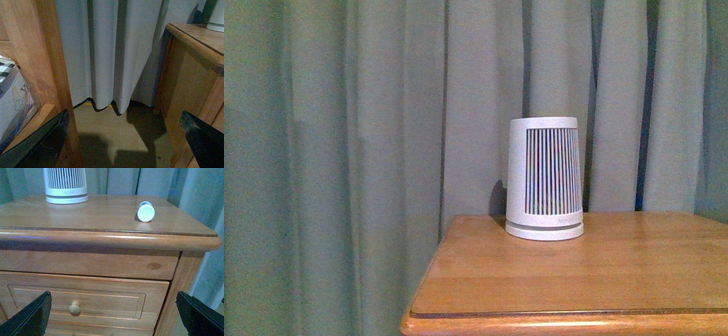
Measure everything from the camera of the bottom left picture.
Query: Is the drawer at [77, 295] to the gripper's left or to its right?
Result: left
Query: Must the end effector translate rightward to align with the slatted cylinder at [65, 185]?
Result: nope
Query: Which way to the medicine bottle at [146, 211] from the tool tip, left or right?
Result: right
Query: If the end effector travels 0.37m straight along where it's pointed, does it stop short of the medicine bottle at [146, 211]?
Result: nope
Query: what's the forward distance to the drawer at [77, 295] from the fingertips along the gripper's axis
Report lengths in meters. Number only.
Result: 0.166
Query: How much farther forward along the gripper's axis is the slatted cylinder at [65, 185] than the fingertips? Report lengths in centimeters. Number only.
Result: 38.6
